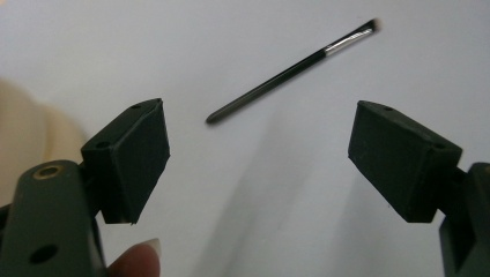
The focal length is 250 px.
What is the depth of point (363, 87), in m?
0.178
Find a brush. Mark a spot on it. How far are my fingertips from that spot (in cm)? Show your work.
Where the fingertips would meet: pixel (256, 127), depth ≈ 10.8 cm
Brush: pixel (292, 70), depth ≈ 18.5 cm
Forward = object depth − fingertip depth = 18.5 − 10.8 = 7.7 cm
Right of the fingertips ≈ 3.1 cm
Down from the fingertips ≈ -4.5 cm
Distance = √(forward² + right² + down²) = √(7.7² + 3.1² + (-4.5)²) = 9.4 cm
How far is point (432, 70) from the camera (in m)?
0.176
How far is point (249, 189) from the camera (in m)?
0.161
